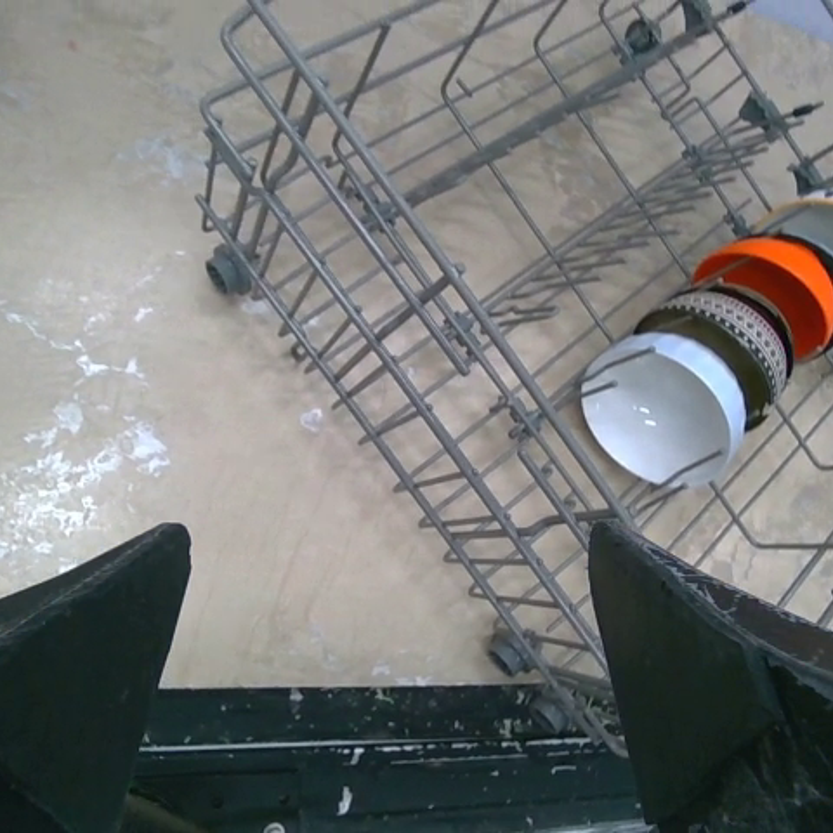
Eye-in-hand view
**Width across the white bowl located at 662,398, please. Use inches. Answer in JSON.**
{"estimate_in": 4.7}

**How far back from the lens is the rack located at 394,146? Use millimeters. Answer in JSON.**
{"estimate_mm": 545}

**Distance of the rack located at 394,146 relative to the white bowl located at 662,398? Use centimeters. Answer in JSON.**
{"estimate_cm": 29.0}

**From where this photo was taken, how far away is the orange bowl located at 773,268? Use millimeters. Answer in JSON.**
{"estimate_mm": 490}

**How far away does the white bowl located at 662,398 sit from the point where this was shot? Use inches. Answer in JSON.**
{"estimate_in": 19.6}

